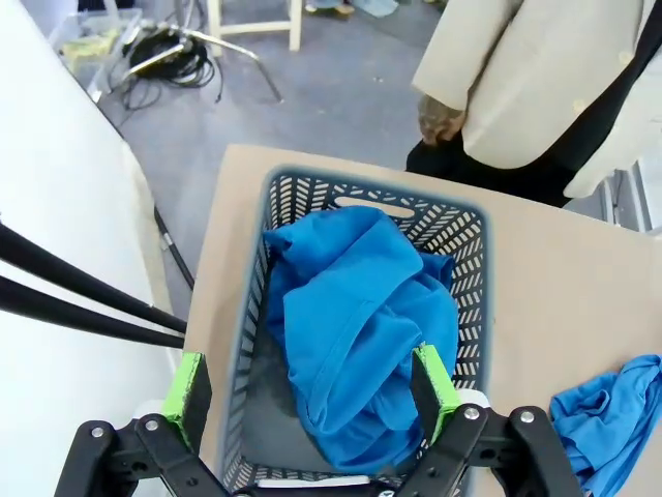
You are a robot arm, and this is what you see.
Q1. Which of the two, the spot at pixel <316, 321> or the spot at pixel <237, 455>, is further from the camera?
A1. the spot at pixel <237, 455>

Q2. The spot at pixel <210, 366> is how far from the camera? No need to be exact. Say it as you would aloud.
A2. fifteen inches

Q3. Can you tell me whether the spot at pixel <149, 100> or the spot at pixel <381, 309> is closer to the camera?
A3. the spot at pixel <381, 309>

